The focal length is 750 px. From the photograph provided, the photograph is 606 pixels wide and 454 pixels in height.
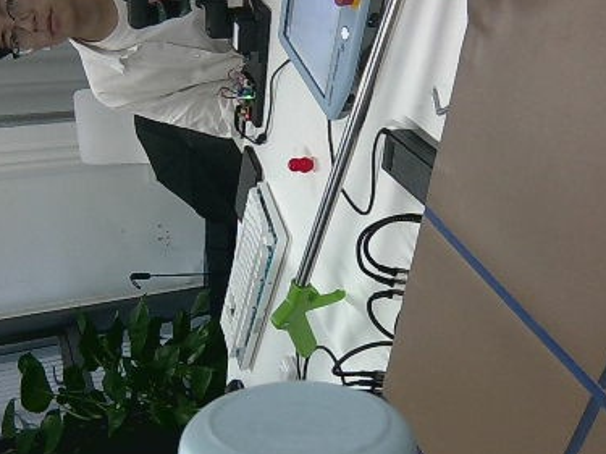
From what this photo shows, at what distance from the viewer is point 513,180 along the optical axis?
0.56 meters

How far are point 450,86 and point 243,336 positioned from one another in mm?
819

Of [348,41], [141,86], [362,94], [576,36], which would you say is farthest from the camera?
[141,86]

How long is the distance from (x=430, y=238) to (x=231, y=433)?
530mm

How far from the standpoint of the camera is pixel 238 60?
1412 millimetres

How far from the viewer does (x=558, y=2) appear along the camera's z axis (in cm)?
49.9

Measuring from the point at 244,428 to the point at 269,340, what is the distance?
1244 mm

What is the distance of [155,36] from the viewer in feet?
4.94

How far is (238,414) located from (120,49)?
143.3 cm

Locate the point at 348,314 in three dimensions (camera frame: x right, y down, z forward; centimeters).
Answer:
(6.3, 12.2, 104.7)

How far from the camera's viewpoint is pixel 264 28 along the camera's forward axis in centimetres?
118.8

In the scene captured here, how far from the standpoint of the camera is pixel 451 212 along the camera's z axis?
25.36 inches

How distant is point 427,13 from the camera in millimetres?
774

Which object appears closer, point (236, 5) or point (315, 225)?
point (315, 225)

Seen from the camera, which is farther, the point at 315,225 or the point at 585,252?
the point at 315,225

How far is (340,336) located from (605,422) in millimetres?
597

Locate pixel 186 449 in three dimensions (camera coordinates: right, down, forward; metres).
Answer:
(-0.026, 0.050, 0.166)

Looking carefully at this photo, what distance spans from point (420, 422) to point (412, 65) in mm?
374

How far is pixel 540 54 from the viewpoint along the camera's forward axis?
1.711ft

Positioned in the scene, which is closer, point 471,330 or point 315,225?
point 471,330

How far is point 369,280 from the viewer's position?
975 mm

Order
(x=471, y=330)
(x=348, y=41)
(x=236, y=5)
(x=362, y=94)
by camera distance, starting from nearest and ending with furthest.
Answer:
(x=471, y=330) < (x=362, y=94) < (x=348, y=41) < (x=236, y=5)

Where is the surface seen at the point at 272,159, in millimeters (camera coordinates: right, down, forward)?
(-50, -111, 1244)
